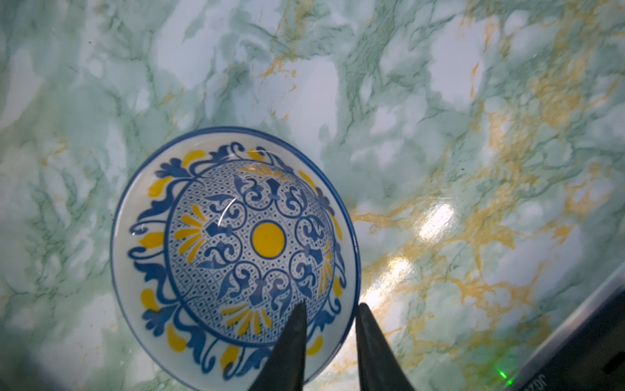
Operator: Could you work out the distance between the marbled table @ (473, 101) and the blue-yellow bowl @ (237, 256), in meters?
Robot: Roughly 0.170 meters.
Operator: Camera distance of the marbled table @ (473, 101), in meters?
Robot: Roughly 0.136 meters.
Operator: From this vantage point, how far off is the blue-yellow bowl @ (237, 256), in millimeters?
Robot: Roughly 132 millimeters.
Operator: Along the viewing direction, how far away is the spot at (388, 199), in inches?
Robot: Roughly 5.7 inches.
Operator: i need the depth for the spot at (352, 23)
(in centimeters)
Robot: Roughly 14.0 centimeters.
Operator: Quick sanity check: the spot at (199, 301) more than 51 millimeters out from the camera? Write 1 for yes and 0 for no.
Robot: 1
